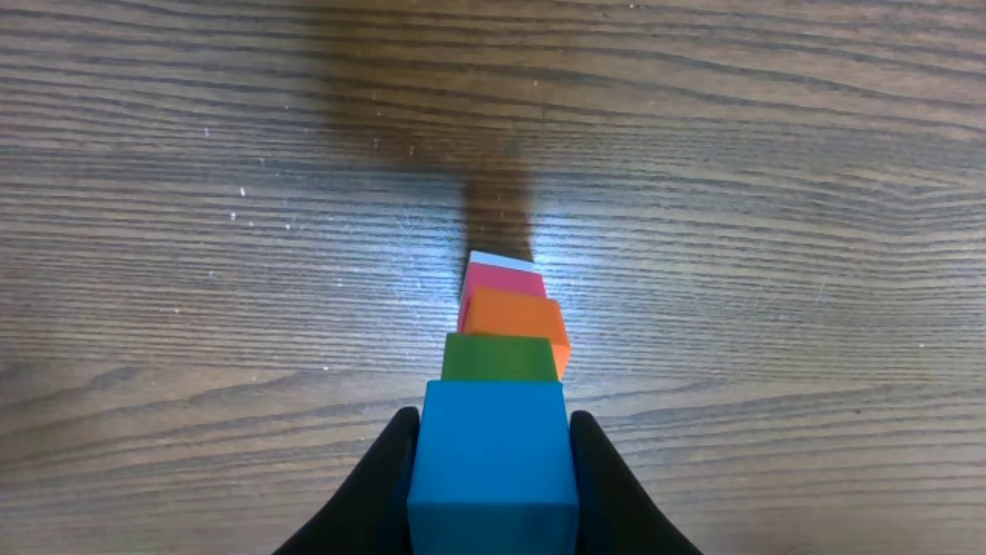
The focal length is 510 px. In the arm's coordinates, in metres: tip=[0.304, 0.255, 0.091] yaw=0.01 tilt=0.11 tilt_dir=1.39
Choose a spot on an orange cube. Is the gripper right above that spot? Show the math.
Orange cube: pixel (509, 313)
Spot straight below the gripper: (492, 437)
Error right in the image ≈ 0.004 m
Error up in the image ≈ 0.006 m
Image right, in the arm's axes = (cos(yaw), sin(yaw)) = (cos(0.01), sin(0.01)) = (1.000, 0.010)
Image up, in the arm's axes = (-sin(yaw), cos(yaw)) = (-0.010, 1.000)
Move = error right * image right + error up * image up = 0.004 * (1.000, 0.010) + 0.006 * (-0.010, 1.000) = (0.004, 0.006) m
Goal = tip + move = (0.304, 0.255) + (0.004, 0.006) = (0.308, 0.261) m
Length of the move = sqrt(0.004^2 + 0.006^2) = 0.007 m
Lined up (within 0.02 m)? 0.007 < 0.02, so yes
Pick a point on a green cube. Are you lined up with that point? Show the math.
Green cube: pixel (484, 356)
Spot straight below the gripper: (492, 437)
Error right in the image ≈ -0.002 m
Error up in the image ≈ 0.010 m
Image right, in the arm's axes = (cos(yaw), sin(yaw)) = (cos(0.01), sin(0.01)) = (1.000, 0.010)
Image up, in the arm's axes = (-sin(yaw), cos(yaw)) = (-0.010, 1.000)
Move = error right * image right + error up * image up = -0.002 * (1.000, 0.010) + 0.010 * (-0.010, 1.000) = (-0.002, 0.010) m
Goal = tip + move = (0.304, 0.255) + (-0.002, 0.010) = (0.302, 0.265) m
Length of the move = sqrt((-0.002)^2 + 0.010^2) = 0.010 m
Lined up (within 0.02 m)? 0.010 < 0.02, so yes
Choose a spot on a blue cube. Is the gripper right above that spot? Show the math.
Blue cube: pixel (495, 494)
Spot straight below the gripper: (492, 437)
Error right in the image ≈ 0.000 m
Error up in the image ≈ 0.008 m (as if seen from straight overhead; perspective puts the point's pixel below the landing spot)
Image right, in the arm's axes = (cos(yaw), sin(yaw)) = (cos(0.01), sin(0.01)) = (1.000, 0.010)
Image up, in the arm's axes = (-sin(yaw), cos(yaw)) = (-0.010, 1.000)
Move = error right * image right + error up * image up = 0.000 * (1.000, 0.010) + 0.008 * (-0.010, 1.000) = (0.000, 0.008) m
Goal = tip + move = (0.304, 0.255) + (0.000, 0.008) = (0.304, 0.263) m
Length of the move = sqrt(0.000^2 + 0.008^2) = 0.008 m
Lined up (within 0.02 m)? 0.008 < 0.02, so yes
